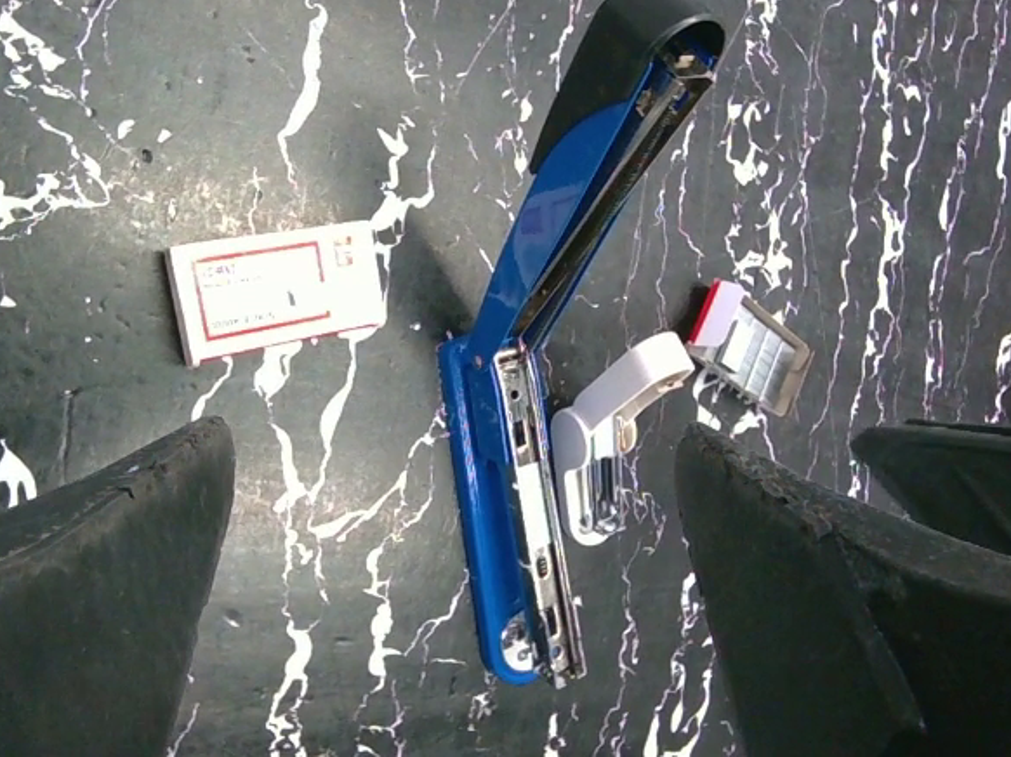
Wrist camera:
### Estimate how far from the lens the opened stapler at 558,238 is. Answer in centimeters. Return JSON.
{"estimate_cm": 22.5}

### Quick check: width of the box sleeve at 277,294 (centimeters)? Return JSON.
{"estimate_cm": 3.6}

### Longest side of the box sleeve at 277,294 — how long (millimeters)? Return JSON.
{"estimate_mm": 70}

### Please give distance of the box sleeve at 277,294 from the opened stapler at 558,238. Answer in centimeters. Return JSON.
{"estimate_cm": 9.5}

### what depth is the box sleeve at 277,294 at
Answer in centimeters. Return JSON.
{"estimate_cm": 25.1}

